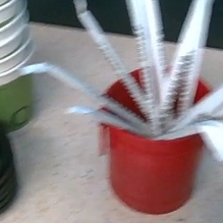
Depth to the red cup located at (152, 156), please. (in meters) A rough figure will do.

About 0.34 m.

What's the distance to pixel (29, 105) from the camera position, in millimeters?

It's roughly 461 mm from the lens.

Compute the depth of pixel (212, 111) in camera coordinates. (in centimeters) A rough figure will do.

Pixel (212, 111) sits about 31 cm away.

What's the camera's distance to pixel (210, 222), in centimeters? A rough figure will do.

Roughly 40 cm from the viewpoint.

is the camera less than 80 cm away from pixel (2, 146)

Yes

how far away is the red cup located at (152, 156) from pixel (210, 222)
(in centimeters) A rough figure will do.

Roughly 11 cm in a straight line.

